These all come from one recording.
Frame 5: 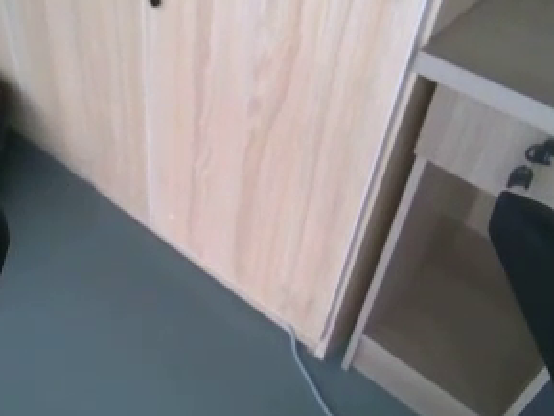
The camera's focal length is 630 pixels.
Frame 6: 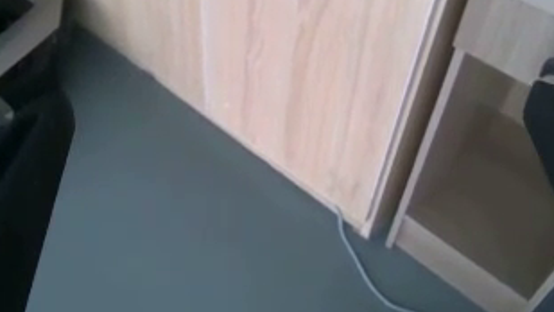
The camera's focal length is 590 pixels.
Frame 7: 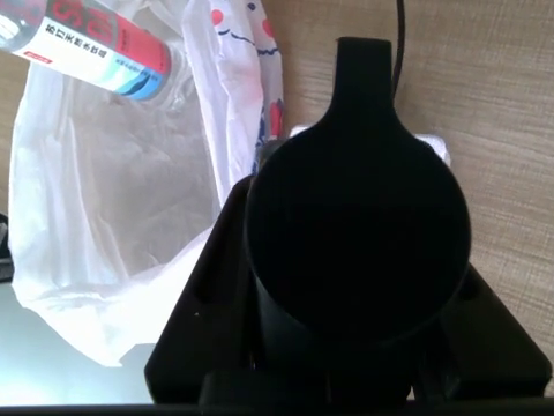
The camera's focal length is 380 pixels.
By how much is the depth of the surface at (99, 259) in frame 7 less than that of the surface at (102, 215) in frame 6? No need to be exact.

69 cm

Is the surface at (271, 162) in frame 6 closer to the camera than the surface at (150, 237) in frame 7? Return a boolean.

false

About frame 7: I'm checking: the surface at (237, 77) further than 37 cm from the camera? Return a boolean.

false

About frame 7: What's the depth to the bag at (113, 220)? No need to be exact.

about 38 cm

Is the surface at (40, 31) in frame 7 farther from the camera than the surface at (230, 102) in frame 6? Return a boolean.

false

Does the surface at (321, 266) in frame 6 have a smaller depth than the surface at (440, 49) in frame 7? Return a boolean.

false

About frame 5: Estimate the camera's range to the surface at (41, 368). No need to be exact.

about 97 cm

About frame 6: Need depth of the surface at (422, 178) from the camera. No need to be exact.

about 93 cm

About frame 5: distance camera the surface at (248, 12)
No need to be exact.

about 76 cm

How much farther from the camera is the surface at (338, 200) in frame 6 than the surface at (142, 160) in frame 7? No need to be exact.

65 cm

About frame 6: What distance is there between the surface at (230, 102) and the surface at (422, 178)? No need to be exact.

about 36 cm

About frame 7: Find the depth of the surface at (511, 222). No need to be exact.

about 24 cm

